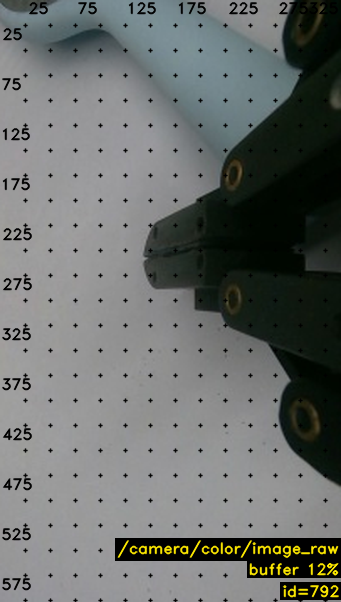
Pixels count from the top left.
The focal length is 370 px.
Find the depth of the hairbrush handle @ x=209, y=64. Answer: 9.5 cm
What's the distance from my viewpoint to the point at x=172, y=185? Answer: 12.1 cm
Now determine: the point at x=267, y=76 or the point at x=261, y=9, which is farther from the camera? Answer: the point at x=261, y=9
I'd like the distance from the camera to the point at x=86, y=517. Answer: 13.1 cm
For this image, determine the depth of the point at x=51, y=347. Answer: 14.2 cm
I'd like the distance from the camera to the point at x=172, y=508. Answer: 11.6 cm
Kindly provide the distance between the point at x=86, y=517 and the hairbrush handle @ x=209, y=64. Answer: 15.0 cm
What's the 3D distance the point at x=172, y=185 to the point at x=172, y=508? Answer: 10.4 cm
